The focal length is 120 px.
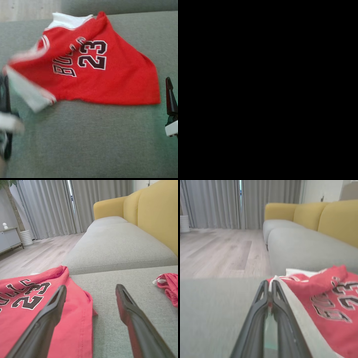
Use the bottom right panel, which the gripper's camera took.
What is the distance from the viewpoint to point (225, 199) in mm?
3066

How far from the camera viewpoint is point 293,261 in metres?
0.584

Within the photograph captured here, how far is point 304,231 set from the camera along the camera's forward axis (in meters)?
1.216

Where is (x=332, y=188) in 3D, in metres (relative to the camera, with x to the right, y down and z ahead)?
(0.907, -1.148, 1.717)

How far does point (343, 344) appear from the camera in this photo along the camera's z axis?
0.536ft

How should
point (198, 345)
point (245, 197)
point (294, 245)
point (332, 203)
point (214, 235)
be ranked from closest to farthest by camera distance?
1. point (198, 345)
2. point (294, 245)
3. point (332, 203)
4. point (214, 235)
5. point (245, 197)

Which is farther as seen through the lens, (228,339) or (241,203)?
(241,203)

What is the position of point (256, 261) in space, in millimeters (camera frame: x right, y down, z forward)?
(-146, -89, 1420)

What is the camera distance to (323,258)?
591 millimetres

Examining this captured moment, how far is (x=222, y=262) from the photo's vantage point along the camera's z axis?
4.386ft

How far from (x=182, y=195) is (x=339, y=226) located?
3554 millimetres

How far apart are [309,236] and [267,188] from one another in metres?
2.716

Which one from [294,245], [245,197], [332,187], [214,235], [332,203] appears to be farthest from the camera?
[245,197]

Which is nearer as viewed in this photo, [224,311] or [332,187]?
[224,311]

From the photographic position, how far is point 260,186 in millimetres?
3022

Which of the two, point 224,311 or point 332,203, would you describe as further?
point 332,203

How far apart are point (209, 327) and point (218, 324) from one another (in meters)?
0.016

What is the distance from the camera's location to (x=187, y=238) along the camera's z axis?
221.7 centimetres

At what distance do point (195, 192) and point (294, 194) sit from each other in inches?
96.55

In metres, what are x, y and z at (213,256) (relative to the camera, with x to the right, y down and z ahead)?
(-0.678, -0.155, 1.487)

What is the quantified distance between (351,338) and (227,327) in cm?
19.7

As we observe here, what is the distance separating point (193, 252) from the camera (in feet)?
5.235

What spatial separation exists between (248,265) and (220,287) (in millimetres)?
1000
